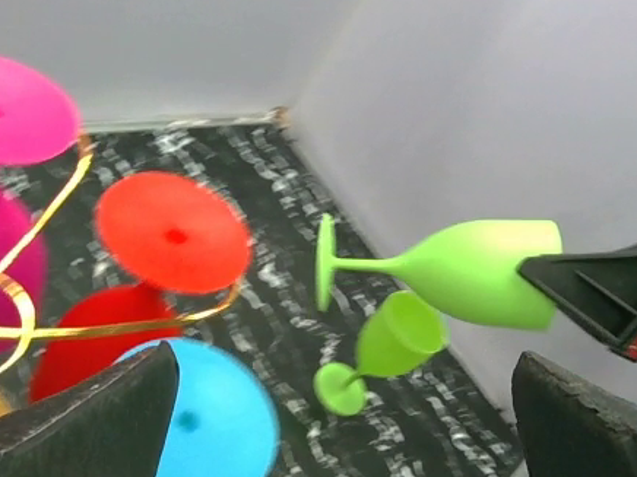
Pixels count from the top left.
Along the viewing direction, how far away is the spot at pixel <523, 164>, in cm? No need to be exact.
82 centimetres.

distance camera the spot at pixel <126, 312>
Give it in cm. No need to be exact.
33 centimetres.

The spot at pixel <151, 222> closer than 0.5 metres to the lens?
Yep.

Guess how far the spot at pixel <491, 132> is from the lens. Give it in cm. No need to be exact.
85 centimetres.

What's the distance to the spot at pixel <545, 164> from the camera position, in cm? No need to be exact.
80 centimetres.

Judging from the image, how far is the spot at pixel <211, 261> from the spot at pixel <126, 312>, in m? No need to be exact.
0.08 metres.

